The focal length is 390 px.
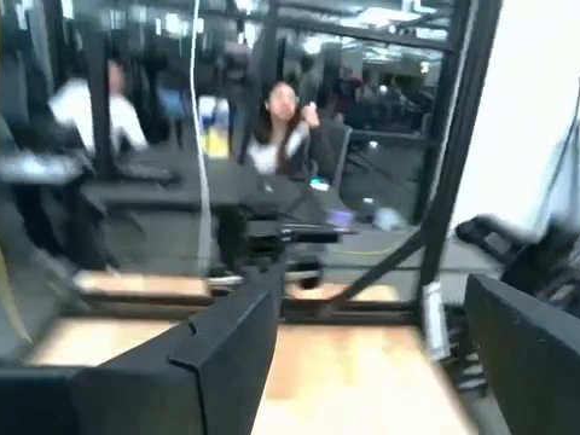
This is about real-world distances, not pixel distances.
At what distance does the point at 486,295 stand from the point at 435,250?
2.545ft

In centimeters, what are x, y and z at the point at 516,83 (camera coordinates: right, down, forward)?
(179.8, -106.3, 294.1)

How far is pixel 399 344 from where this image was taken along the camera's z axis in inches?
31.83

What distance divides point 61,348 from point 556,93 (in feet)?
11.26

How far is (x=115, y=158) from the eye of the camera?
3.910 feet

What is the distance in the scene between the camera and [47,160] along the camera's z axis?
222.6 cm

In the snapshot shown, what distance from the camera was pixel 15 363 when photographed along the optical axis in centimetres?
67.0

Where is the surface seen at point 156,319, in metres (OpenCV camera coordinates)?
(-0.277, 0.214, 0.842)

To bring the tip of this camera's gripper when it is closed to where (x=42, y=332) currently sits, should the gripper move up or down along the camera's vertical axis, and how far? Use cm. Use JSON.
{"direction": "down", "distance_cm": 19.5}

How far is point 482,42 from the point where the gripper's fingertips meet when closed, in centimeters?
71.7

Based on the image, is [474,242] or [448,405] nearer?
[448,405]

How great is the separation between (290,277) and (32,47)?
10.192 ft

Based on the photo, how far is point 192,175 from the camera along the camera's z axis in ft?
4.34

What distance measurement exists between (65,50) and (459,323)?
318.4cm

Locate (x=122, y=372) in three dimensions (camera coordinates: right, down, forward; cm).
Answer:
(-1.8, 1.6, 4.3)

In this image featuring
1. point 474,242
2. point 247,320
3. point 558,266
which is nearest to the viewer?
point 247,320

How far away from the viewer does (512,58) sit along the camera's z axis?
114.31 inches

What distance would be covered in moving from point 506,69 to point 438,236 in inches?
111.42

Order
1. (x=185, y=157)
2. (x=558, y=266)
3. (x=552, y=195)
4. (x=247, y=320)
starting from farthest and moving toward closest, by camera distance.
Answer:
(x=552, y=195)
(x=185, y=157)
(x=558, y=266)
(x=247, y=320)

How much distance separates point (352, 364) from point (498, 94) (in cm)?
302.5

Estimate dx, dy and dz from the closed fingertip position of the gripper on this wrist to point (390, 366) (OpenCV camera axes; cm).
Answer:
(17.6, 27.0, 63.3)

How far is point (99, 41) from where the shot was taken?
1.06 m

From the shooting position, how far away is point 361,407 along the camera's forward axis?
25.21 inches

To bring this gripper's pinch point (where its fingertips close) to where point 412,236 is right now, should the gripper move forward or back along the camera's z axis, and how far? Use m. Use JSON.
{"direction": "forward", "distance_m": 0.707}

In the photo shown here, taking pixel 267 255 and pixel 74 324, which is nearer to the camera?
pixel 267 255

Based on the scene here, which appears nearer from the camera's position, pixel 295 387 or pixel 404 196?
pixel 295 387

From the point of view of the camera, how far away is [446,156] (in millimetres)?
743
